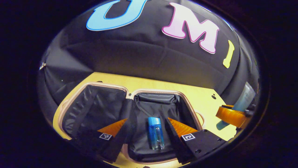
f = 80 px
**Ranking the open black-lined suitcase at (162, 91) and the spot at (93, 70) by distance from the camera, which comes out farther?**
the spot at (93, 70)

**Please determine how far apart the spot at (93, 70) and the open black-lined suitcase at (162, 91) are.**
roughly 496 millimeters

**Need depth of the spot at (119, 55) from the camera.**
roughly 331 millimeters

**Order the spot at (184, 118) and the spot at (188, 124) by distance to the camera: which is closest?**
the spot at (188, 124)

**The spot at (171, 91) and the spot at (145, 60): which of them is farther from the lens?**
the spot at (145, 60)

